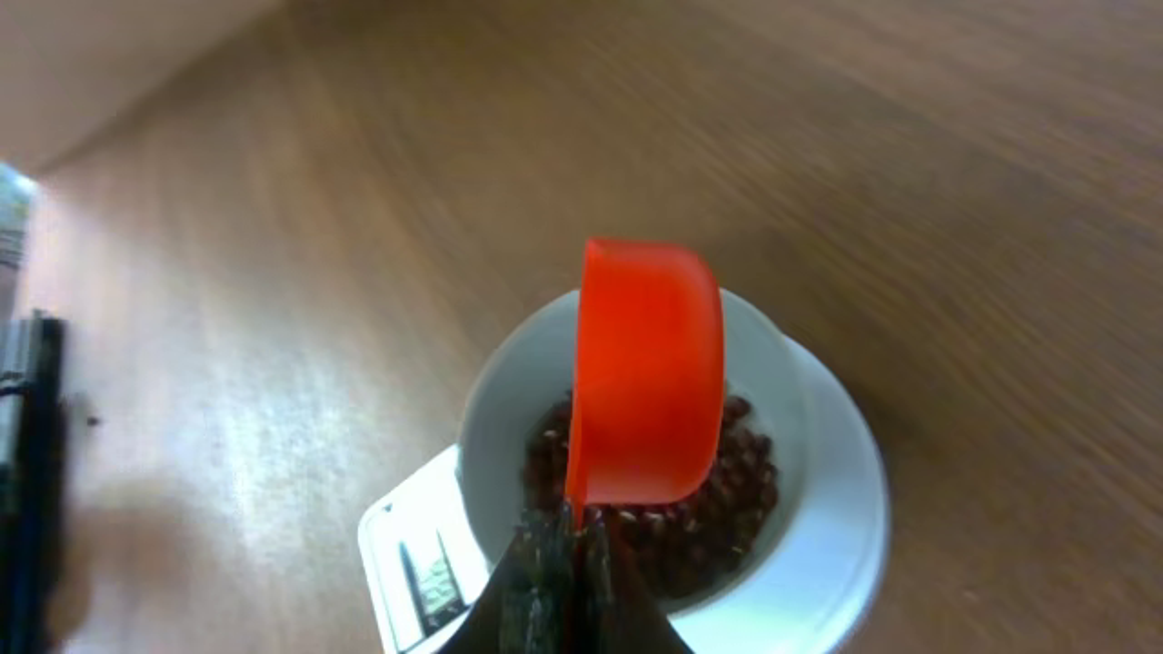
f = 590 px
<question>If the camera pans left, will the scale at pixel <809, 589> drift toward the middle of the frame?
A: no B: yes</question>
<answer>A</answer>
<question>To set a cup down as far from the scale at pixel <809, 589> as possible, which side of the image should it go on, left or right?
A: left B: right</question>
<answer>A</answer>
